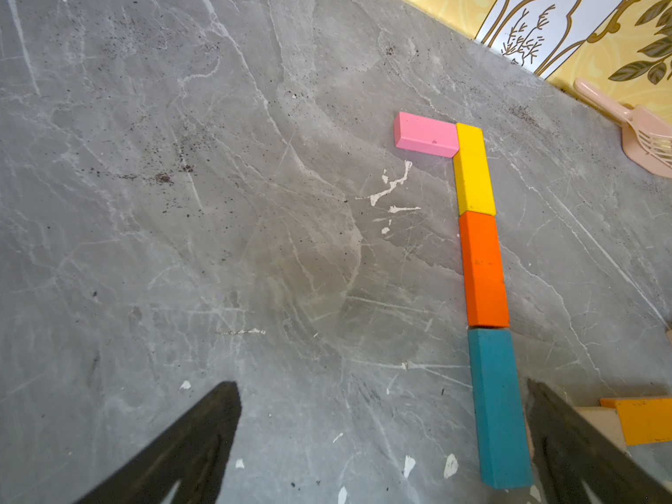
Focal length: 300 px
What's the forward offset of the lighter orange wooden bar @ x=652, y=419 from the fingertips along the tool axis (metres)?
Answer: Around 0.084 metres.
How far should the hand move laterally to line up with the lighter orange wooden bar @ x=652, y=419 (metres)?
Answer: Right: 0.220 metres.
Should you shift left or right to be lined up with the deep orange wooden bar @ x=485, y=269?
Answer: Right.
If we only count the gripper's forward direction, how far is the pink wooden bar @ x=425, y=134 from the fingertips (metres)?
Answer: Around 0.217 metres.
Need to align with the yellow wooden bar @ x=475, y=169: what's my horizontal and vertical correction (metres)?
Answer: Right: 0.092 metres, then up: 0.013 metres.
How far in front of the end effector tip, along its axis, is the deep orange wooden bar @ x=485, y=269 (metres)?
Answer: Around 0.138 metres.
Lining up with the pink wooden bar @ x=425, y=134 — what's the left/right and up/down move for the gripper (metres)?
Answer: Right: 0.044 metres, then up: 0.041 metres.
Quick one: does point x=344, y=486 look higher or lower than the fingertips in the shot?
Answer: Lower.
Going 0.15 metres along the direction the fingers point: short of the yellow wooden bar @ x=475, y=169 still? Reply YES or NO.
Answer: YES.
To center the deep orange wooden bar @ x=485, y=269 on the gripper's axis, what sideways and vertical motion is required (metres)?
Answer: Right: 0.088 metres, then down: 0.045 metres.
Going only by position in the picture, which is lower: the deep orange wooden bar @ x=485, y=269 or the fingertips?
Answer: The fingertips.
